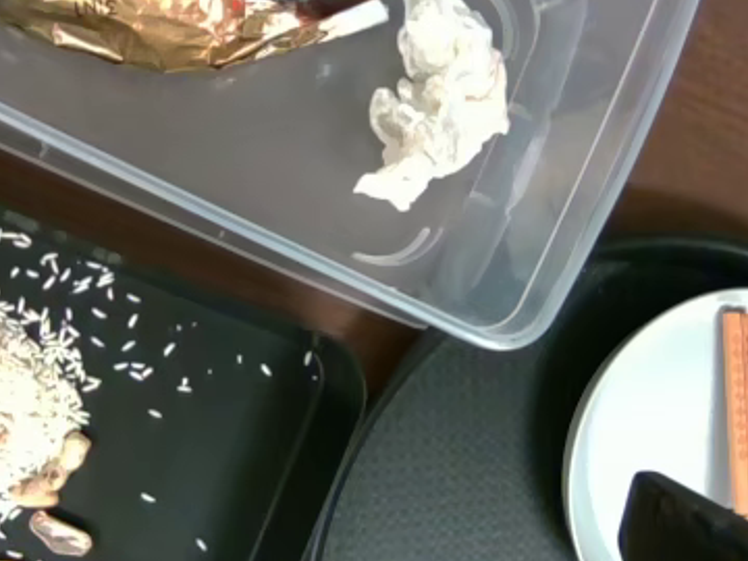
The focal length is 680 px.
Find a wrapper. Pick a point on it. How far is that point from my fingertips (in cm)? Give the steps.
Where the fingertips would meet: pixel (293, 512), depth ≈ 9.5 cm
Wrapper: pixel (167, 23), depth ≈ 27.8 cm
Forward = object depth − fingertip depth = 27.8 − 9.5 = 18.3 cm
Right of the fingertips ≈ -5.4 cm
Down from the fingertips ≈ -13.7 cm
Total distance = √(forward² + right² + down²) = √(18.3² + (-5.4)² + (-13.7)²) = 23.5 cm
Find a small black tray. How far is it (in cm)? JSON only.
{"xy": [231, 460], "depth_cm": 31.1}
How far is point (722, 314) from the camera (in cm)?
34.0
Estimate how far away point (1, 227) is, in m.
0.29
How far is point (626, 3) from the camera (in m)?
0.26
